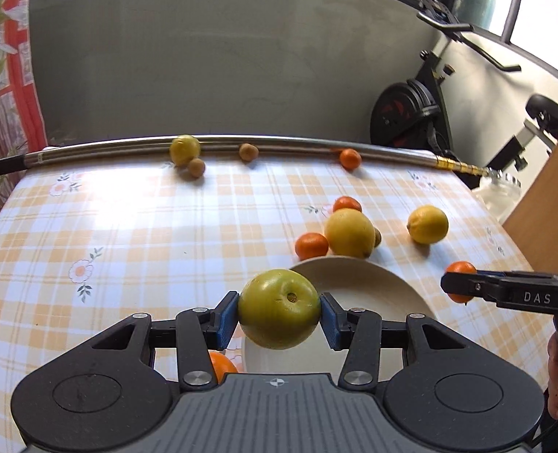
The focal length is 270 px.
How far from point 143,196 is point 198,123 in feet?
3.81

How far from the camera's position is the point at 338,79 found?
4.272 feet

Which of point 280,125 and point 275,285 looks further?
point 280,125

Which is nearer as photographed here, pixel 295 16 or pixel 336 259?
pixel 336 259

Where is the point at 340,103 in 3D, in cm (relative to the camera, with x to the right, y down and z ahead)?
(35.1, -69.8, 141.5)

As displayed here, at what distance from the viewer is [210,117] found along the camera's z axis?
1332 millimetres

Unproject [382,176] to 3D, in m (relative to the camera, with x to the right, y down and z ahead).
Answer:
(0.186, -0.090, 0.459)

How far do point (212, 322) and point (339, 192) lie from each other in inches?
13.04

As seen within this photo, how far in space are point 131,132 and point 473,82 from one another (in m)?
1.79

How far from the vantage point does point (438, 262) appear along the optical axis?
32.8cm

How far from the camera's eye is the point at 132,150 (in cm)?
37.7

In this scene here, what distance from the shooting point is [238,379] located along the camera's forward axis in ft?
0.19

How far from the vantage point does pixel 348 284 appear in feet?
0.89

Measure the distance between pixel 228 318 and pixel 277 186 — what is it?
287 millimetres

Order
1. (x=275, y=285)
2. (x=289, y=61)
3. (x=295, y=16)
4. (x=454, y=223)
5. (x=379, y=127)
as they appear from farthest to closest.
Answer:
(x=379, y=127), (x=289, y=61), (x=295, y=16), (x=454, y=223), (x=275, y=285)

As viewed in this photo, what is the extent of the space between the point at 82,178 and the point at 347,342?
1.360 feet

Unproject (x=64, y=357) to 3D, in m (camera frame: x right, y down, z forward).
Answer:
(-0.062, 0.038, 0.054)

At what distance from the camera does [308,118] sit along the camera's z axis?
145.6 cm

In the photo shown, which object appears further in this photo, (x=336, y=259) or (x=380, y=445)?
(x=336, y=259)

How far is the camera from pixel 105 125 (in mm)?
1177

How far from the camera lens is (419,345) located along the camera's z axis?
0.07m

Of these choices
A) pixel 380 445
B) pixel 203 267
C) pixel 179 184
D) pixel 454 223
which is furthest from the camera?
pixel 454 223

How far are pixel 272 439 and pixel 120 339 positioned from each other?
6.6 centimetres
